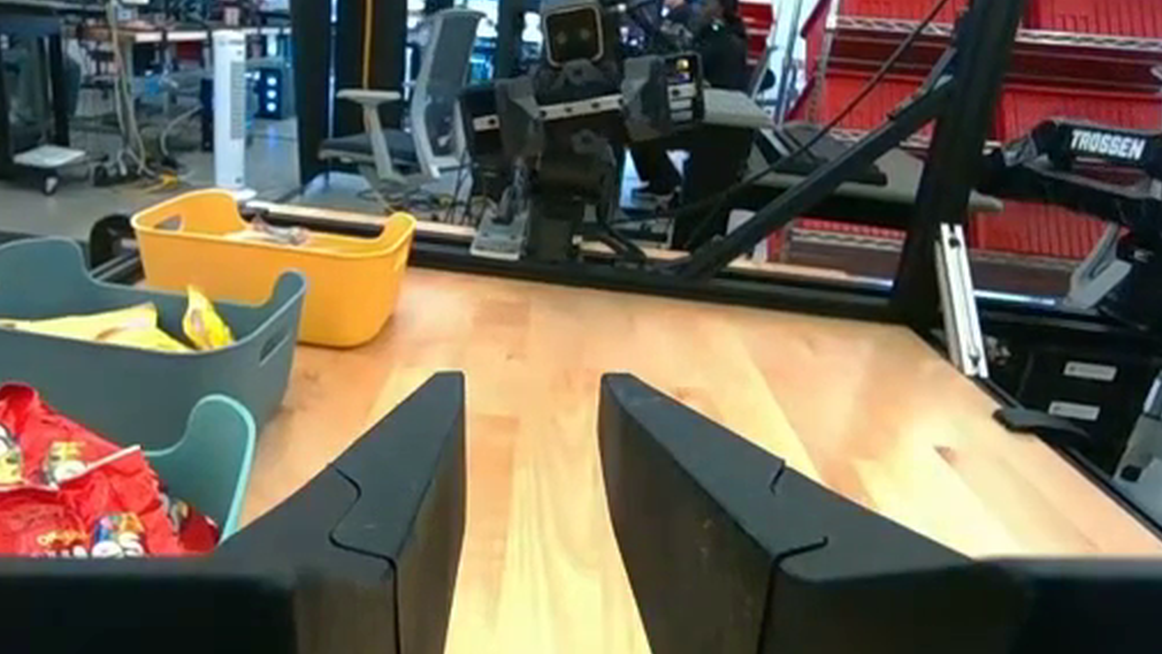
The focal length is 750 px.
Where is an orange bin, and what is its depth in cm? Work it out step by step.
Location: (203, 252)
Endpoints: (142, 250), (399, 285)
Apparent span = √((399 - 142)² + (285 - 250)²) = 259 px
Actual span ≈ 19.1 cm
Depth = focal length × actual span / apparent span = 750 × 19.1 / 259 = 55.3 cm
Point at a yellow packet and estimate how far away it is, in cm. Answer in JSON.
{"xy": [203, 325], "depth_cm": 42.8}
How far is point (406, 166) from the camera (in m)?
3.26
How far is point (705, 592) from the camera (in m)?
0.07
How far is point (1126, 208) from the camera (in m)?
0.75
